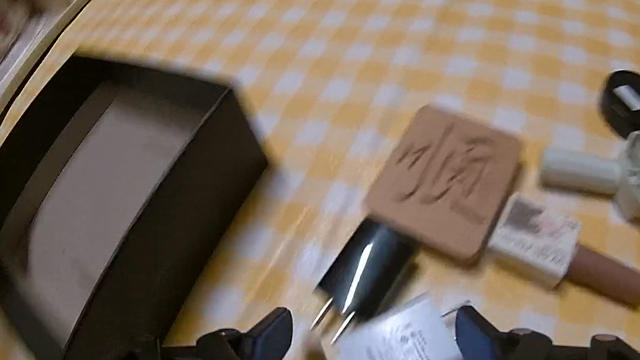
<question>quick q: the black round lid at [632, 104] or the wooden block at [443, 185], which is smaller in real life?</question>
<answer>black round lid</answer>
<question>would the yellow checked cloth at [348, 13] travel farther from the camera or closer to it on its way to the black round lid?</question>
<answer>closer</answer>
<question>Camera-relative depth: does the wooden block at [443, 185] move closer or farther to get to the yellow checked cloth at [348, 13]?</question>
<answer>farther</answer>
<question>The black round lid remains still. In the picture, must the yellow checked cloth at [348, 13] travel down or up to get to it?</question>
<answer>down</answer>
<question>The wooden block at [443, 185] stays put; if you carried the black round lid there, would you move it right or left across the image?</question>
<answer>left</answer>
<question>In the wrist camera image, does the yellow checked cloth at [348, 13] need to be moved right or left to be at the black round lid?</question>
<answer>right</answer>
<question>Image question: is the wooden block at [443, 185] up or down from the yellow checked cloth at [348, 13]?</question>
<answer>down</answer>
